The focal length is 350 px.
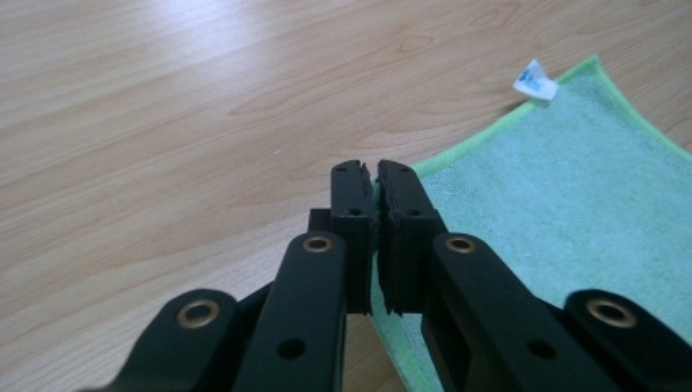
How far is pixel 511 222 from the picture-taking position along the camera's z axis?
188mm

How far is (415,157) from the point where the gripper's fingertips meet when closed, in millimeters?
99

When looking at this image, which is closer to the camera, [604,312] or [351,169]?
[604,312]

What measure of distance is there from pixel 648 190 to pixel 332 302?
23.8 cm

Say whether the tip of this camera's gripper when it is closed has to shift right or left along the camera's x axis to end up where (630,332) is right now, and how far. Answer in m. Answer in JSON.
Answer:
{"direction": "right", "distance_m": 0.036}

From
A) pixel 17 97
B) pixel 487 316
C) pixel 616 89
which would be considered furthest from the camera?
pixel 616 89

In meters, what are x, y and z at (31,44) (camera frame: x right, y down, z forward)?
(-0.188, -0.091, 0.211)

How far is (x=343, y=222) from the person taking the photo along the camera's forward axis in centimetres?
8.9

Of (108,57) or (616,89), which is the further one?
(616,89)

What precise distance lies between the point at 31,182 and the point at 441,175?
0.682 feet

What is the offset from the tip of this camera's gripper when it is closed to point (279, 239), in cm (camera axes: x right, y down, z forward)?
(-4.2, 1.5, 5.8)

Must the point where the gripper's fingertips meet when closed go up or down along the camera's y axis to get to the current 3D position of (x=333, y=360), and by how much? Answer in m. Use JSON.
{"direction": "down", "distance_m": 0.017}

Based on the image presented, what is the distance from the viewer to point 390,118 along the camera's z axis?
0.214m

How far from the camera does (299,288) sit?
66mm

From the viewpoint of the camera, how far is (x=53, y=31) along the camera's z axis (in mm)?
218

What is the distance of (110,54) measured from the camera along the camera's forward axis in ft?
0.703

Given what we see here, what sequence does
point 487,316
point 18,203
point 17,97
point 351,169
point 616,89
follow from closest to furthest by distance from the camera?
point 487,316 → point 351,169 → point 18,203 → point 17,97 → point 616,89

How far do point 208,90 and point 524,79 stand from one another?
20.8cm

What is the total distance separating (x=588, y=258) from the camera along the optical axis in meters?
0.183

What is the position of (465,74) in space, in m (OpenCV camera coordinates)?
(0.083, -0.083, 0.241)

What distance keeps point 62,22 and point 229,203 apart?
174mm

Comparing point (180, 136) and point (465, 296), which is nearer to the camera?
point (465, 296)

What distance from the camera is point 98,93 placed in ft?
0.656

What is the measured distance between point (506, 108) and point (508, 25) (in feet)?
0.297

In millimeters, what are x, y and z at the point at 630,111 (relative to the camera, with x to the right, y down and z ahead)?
(196, -57, 239)

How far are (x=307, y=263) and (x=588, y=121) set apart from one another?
241mm

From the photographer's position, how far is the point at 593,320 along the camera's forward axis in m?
0.059
